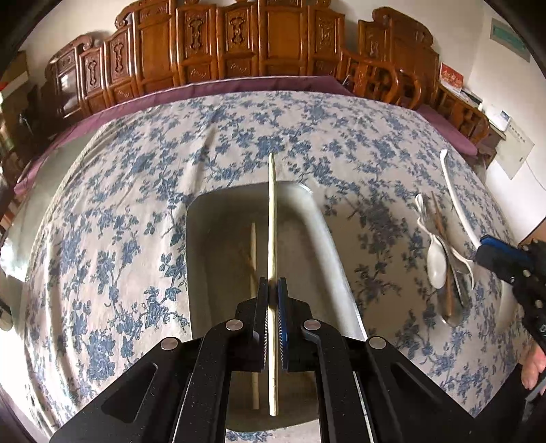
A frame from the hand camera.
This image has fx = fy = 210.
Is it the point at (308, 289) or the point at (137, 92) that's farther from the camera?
The point at (137, 92).
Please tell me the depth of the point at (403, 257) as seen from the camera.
22.6 cm.
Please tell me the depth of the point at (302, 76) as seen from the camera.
90.2 cm.
